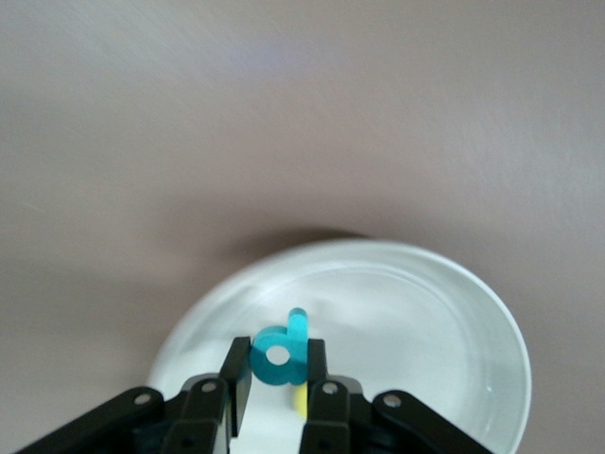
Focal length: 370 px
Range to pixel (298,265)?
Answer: 17.5 cm
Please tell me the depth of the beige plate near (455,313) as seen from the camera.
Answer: 19.3 cm
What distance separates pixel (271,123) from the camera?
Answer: 17.2 cm
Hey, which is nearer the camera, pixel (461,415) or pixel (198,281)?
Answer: pixel (198,281)
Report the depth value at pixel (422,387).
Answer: 20.9 cm
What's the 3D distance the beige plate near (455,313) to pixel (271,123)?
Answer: 13.6 cm
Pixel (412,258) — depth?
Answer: 17.9 cm
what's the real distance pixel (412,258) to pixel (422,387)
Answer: 8.3 cm
